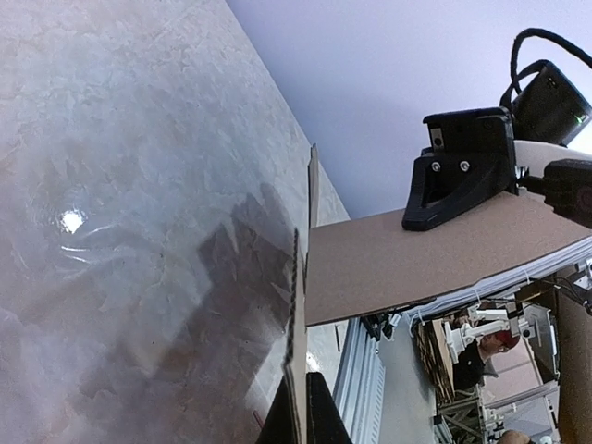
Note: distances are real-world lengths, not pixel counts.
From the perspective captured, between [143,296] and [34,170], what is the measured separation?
0.376ft

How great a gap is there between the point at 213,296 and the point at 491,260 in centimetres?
21.6

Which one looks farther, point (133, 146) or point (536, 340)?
point (536, 340)

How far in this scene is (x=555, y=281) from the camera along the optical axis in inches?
28.57

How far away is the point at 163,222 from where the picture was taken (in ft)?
0.826

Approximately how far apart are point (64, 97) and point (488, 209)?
1.012 ft

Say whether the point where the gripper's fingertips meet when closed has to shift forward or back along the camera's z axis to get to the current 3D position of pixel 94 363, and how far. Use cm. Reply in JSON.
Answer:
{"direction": "forward", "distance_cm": 6.1}

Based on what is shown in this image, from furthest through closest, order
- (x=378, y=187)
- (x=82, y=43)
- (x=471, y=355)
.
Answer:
1. (x=471, y=355)
2. (x=378, y=187)
3. (x=82, y=43)

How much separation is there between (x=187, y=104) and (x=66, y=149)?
17.8 centimetres

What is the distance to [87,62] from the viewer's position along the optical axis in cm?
22.3

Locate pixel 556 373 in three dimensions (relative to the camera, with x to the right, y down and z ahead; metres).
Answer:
(0.690, 0.401, 0.610)

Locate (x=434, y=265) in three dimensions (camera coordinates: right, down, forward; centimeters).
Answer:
(6.8, 2.1, 15.3)

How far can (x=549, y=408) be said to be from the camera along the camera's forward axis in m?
2.480

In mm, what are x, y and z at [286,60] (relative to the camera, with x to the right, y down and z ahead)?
(-25, -372, 690)

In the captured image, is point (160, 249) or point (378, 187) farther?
point (378, 187)

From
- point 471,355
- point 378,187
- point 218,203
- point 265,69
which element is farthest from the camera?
point 471,355

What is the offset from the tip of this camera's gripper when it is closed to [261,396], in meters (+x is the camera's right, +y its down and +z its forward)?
(-0.034, 0.106, 0.172)

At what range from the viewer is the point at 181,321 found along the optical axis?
0.229 m

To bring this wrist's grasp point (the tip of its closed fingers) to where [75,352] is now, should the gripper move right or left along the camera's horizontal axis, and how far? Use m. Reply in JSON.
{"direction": "left", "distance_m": 0.128}

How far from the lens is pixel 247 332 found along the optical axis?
0.947 feet

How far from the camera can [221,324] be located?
26.4cm

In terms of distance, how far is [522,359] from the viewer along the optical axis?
313.2 cm

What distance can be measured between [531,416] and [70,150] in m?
4.328

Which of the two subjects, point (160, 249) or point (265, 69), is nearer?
point (160, 249)

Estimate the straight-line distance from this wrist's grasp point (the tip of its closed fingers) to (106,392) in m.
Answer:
0.137

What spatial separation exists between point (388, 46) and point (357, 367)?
0.633 metres

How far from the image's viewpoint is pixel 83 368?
14.7 centimetres
